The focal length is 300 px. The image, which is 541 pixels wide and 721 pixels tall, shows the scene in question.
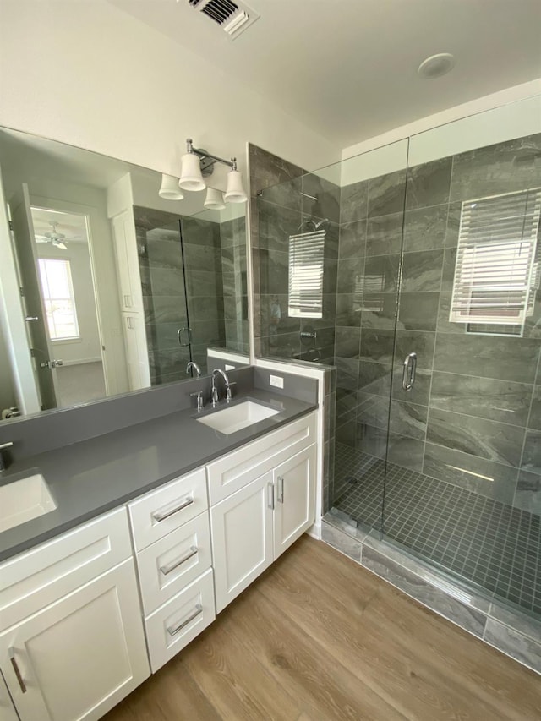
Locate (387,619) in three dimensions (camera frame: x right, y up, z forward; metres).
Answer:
(0.57, -1.26, 1.45)

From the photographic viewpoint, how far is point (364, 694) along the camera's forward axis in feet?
3.86

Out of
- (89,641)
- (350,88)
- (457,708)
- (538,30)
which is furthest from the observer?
(350,88)

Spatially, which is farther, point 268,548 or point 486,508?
point 486,508

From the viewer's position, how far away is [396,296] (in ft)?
8.06

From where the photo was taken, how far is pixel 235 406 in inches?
72.5

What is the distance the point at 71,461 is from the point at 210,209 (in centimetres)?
152

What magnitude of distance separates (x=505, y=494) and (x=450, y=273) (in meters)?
1.66

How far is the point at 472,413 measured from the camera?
7.43 feet

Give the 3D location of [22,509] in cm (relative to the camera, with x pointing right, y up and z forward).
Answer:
(-91, -54, 109)

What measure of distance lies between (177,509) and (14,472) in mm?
617

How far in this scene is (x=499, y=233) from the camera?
2.02 m

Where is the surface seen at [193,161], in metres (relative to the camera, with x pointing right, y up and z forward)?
(-0.39, 1.02, 1.51)

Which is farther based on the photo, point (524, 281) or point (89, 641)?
point (524, 281)

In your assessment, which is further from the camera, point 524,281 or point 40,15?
point 524,281

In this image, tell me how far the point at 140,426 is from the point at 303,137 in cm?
233

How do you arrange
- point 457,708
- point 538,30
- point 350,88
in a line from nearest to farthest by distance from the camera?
point 457,708 → point 538,30 → point 350,88

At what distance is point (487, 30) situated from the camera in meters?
1.45

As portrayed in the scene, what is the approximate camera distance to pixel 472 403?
225cm

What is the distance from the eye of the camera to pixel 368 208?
2521 millimetres

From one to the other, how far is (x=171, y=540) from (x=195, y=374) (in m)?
0.94

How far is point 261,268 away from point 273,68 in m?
1.08

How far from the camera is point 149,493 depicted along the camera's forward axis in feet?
3.40
